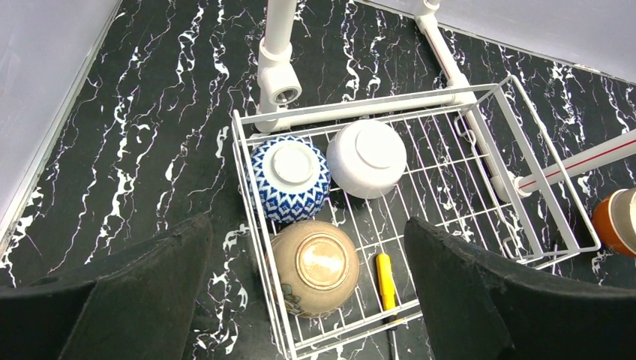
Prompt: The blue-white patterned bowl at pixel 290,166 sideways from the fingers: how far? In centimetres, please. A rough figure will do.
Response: About 2 centimetres to the left, I think.

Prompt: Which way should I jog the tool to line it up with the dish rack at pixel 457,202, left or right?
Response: Right, no doubt.

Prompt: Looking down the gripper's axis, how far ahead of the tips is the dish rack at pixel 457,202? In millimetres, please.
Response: About 231 millimetres.

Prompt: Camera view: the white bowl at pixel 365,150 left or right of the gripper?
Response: Right, that's it.

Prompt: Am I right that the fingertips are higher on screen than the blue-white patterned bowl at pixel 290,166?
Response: No.

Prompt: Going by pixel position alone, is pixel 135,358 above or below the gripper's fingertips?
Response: In the picture, pixel 135,358 is below the gripper's fingertips.

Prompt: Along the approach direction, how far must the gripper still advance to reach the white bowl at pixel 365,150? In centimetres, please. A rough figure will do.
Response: The white bowl at pixel 365,150: 21 centimetres.

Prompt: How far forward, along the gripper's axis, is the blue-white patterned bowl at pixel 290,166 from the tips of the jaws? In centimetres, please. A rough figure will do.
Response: Approx. 17 centimetres.

